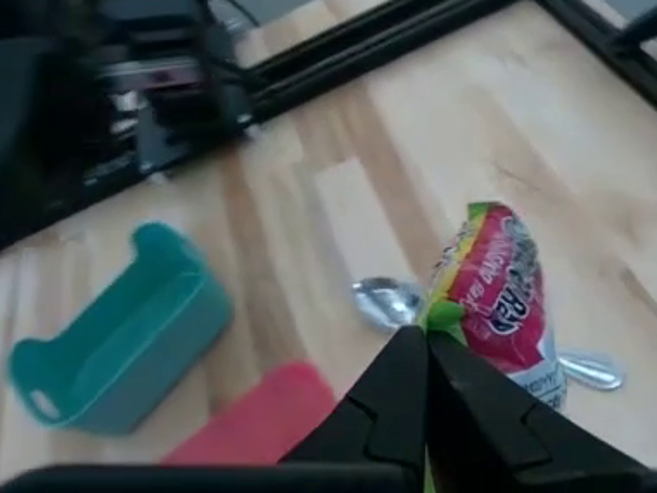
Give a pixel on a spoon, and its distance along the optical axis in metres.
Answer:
[388, 301], 0.381 metres

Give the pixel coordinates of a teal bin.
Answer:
[123, 350]

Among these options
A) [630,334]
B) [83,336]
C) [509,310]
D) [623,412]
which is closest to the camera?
[509,310]

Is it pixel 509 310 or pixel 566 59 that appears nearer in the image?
pixel 509 310

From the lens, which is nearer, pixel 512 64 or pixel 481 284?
pixel 481 284

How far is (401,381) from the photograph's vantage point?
78 mm

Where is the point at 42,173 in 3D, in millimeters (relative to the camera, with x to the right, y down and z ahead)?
(-106, -27, 218)

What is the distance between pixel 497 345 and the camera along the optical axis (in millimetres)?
110

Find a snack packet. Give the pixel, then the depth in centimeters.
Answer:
[498,298], 11.3 centimeters

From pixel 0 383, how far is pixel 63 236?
158 millimetres

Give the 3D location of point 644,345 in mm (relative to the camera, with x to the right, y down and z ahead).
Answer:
(192, 60, 326)

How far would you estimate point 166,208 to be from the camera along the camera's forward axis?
1.842 ft

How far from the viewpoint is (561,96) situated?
46.4 cm

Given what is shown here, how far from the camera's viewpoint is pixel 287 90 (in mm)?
577

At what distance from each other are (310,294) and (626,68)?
314 millimetres

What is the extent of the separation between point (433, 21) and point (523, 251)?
49.6cm

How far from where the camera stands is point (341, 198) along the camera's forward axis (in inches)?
19.18

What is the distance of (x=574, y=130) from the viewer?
1.438 feet

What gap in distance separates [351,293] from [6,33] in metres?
0.271

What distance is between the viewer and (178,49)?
242mm
